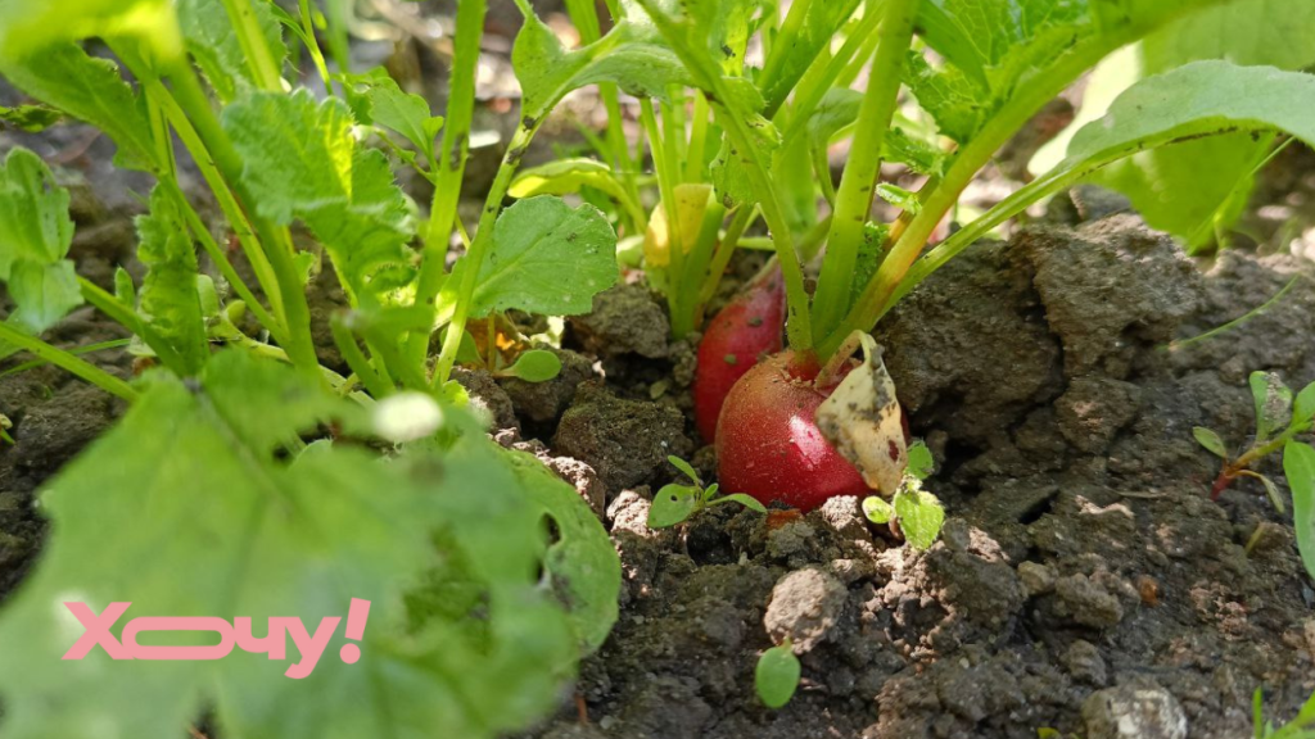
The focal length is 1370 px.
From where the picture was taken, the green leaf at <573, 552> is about 7 in away.
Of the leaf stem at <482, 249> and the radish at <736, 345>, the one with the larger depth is the radish.
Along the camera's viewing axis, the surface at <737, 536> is 8 in out.
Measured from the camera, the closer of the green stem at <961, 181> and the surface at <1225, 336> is the green stem at <961, 181>.
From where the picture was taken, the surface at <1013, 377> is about 9 in away.
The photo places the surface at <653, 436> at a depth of 9 in.
